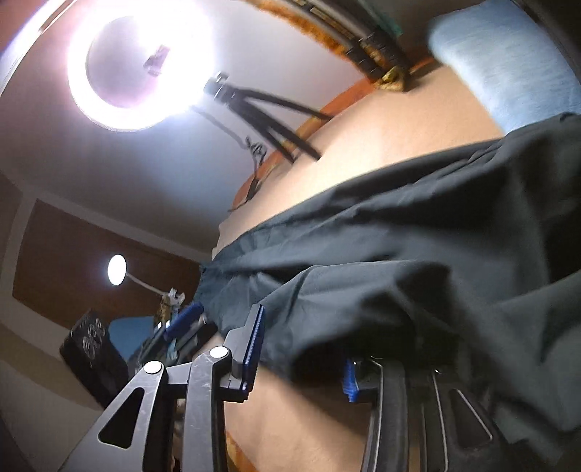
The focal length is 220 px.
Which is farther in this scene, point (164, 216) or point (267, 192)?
point (164, 216)

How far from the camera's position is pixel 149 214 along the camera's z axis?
1.097 metres

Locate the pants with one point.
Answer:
[418, 261]

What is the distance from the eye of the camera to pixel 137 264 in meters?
1.439

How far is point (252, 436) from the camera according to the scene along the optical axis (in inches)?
7.42

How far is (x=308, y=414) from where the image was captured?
148 millimetres

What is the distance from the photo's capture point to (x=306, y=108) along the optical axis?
295mm

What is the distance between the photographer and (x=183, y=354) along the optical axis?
0.598 ft

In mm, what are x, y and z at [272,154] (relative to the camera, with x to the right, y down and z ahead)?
(-42, -223, 493)

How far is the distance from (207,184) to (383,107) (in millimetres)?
650

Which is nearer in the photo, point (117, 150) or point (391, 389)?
point (391, 389)

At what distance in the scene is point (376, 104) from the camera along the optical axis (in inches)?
8.09

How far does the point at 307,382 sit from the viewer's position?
0.165 metres

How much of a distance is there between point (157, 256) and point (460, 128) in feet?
6.065

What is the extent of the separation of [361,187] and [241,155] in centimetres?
46.6

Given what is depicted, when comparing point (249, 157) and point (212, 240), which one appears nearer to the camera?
point (249, 157)

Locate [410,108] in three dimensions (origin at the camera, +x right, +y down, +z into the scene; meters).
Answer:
(0.111, -0.131, 0.156)

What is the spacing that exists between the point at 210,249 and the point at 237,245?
1.215 metres
